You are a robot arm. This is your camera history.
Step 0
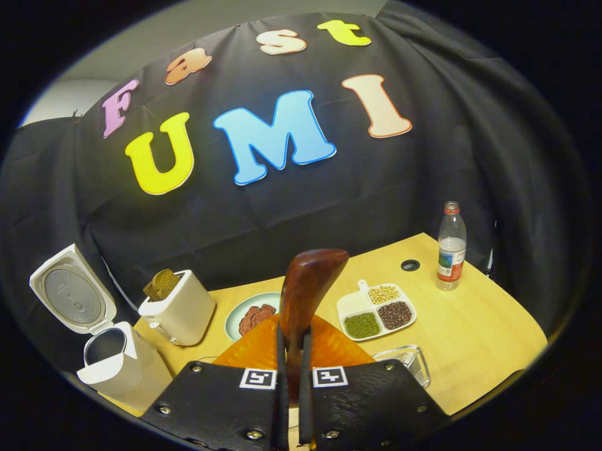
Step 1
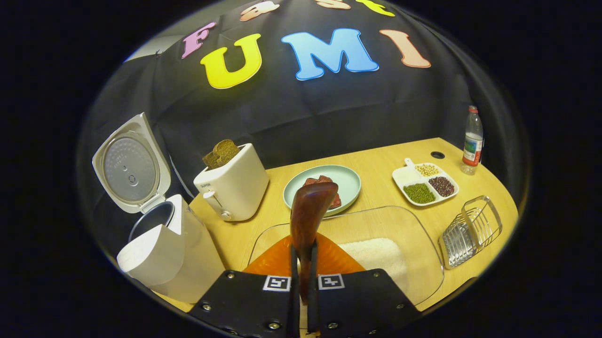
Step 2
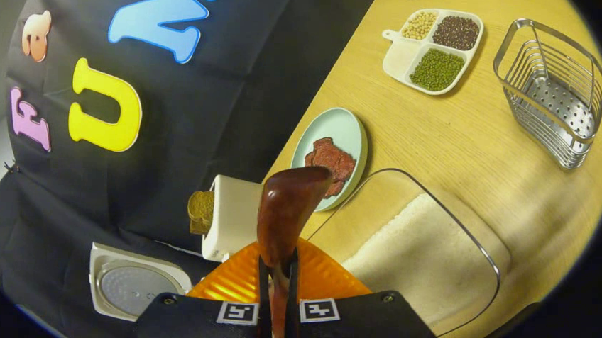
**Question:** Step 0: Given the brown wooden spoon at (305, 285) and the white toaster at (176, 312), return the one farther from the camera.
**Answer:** white toaster

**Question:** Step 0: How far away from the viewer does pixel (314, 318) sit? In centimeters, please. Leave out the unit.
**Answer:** 12.0

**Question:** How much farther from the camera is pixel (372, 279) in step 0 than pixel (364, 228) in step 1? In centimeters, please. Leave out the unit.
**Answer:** 23.9

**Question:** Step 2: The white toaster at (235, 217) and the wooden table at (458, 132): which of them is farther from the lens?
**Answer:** white toaster

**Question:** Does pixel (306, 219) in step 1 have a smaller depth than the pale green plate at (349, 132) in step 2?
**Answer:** Yes

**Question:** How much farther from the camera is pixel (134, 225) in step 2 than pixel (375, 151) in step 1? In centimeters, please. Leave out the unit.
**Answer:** 29.2

